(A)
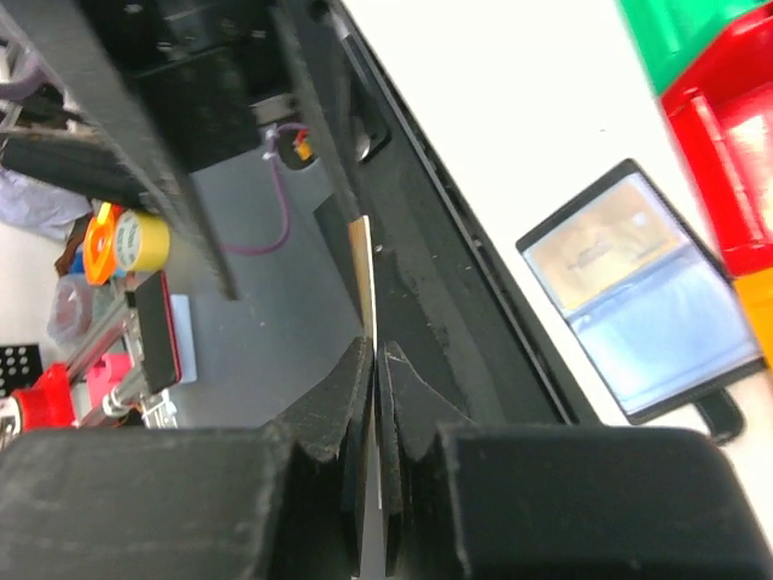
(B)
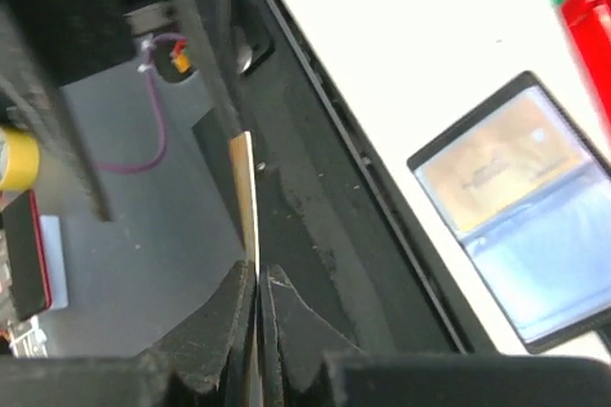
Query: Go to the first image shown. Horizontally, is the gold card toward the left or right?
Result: Right.
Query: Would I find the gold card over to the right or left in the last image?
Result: Right.
